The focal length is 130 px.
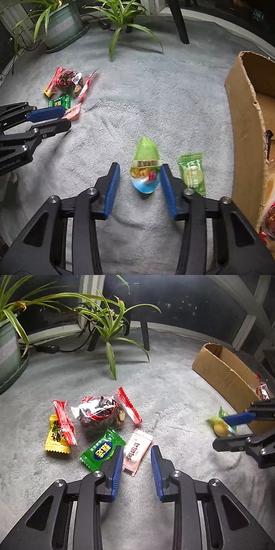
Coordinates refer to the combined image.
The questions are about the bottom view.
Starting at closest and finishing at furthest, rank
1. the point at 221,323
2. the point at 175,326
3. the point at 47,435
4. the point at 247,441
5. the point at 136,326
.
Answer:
the point at 247,441 → the point at 47,435 → the point at 136,326 → the point at 175,326 → the point at 221,323

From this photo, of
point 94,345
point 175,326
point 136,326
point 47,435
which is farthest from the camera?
point 175,326

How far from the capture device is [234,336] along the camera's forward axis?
0.574m

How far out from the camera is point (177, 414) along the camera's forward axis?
0.573ft

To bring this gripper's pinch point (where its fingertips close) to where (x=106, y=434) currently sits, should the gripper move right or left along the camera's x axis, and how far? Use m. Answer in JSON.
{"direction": "left", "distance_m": 0.031}

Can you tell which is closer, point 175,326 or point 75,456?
point 75,456

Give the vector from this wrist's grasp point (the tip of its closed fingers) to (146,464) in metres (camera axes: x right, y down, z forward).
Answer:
(0.010, 0.016, -0.003)

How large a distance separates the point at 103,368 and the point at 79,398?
73 mm

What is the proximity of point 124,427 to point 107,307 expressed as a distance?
0.584 feet

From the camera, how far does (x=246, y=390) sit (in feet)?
0.574

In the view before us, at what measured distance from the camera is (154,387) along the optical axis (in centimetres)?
19.8

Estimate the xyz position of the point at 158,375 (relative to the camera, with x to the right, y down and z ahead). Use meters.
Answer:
(0.037, -0.065, 0.219)

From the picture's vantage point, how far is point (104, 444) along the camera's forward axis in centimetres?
12.0

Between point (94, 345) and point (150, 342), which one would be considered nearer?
point (94, 345)

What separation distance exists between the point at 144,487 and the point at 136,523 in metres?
0.038

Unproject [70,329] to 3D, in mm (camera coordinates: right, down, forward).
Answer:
(-182, -225, 266)

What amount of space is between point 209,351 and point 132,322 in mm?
271

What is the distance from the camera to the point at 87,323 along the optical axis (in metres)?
0.187

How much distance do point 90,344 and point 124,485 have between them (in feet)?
0.826

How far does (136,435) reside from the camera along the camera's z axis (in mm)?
137

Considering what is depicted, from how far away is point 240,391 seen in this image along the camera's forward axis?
0.609 ft

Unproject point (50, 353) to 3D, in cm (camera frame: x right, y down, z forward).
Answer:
(-18.5, -12.8, 21.2)

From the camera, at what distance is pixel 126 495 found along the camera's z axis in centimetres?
10.4

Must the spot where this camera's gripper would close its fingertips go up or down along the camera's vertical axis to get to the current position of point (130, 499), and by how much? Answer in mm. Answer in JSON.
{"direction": "down", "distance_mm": 44}

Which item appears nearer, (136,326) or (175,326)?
(136,326)

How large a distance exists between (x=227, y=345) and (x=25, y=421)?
95.7cm

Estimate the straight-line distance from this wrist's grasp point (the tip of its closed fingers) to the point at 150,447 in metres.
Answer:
0.017
